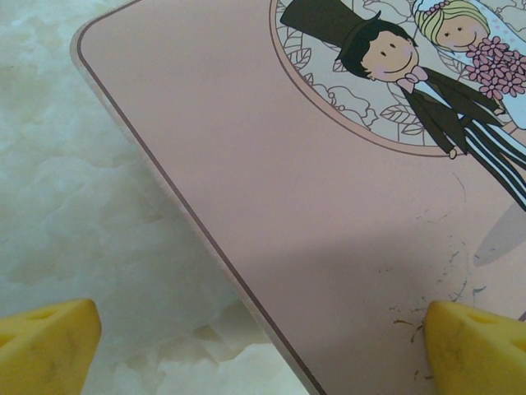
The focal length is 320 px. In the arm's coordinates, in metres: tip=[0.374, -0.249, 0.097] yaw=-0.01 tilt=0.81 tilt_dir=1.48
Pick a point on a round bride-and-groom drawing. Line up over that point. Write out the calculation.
Round bride-and-groom drawing: at (375, 49)
Where the gripper would land: (260, 318)
Gap right in the image ~ 0.044 m
Gap up in the image ~ 0.097 m
Image right, in the arm's axes = (cos(yaw), sin(yaw)) = (cos(-0.01), sin(-0.01)) = (1.000, -0.010)
Image up, in the arm's axes = (-sin(yaw), cos(yaw)) = (0.010, 1.000)
Move = gap right * image right + gap up * image up = 0.044 * (1.000, -0.010) + 0.097 * (0.010, 1.000) = (0.045, 0.097) m
Target = tip + move = (0.374, -0.249) + (0.045, 0.097) = (0.419, -0.152) m
Length of the move = sqrt(0.045**2 + 0.097**2) = 0.107 m
Lined up before the move (within 0.02 m)? 0.107 >= 0.02, so no
